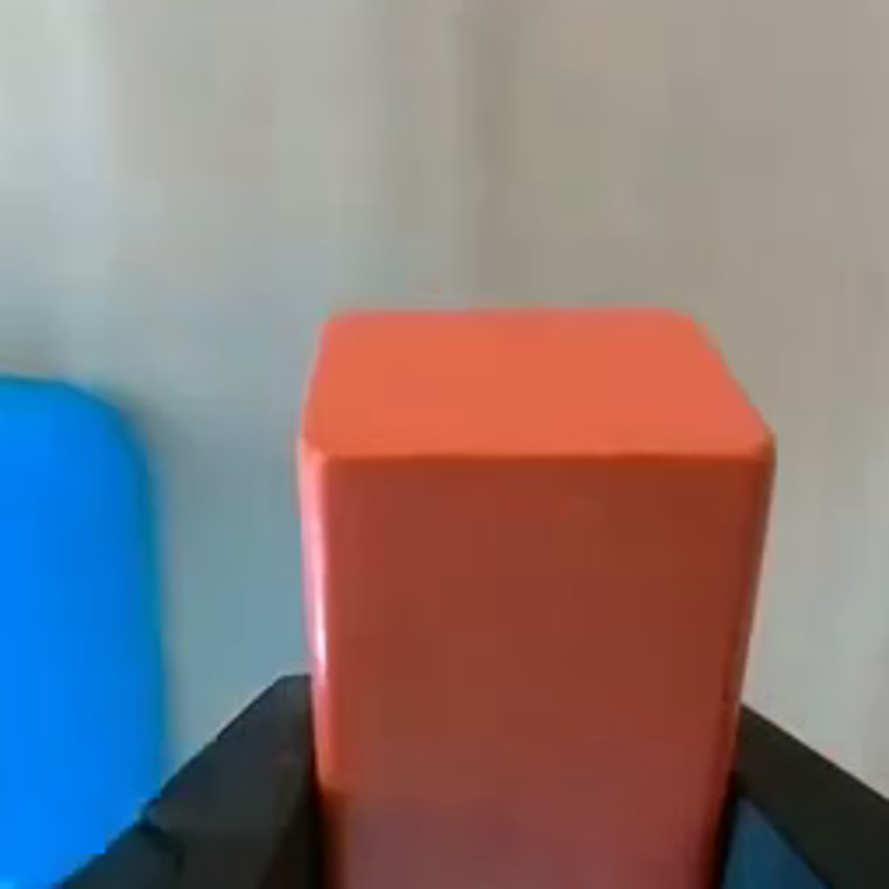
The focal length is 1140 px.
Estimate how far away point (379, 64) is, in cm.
17.8
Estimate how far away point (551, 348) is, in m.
0.083
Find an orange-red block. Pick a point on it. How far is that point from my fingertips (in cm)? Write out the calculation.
Where the fingertips would meet: at (497, 740), depth ≈ 11.0 cm
Orange-red block: at (537, 442), depth ≈ 6.9 cm
Ahead = object depth - fingertip depth = 6.9 - 11.0 = -4.1 cm
Right of the fingertips ≈ -0.1 cm
Down from the fingertips ≈ -2.5 cm
Distance = sqrt(ahead^2 + right^2 + down^2) = sqrt((-4.1)^2 + (-0.1)^2 + (-2.5)^2) = 4.8 cm
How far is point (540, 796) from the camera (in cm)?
7.9
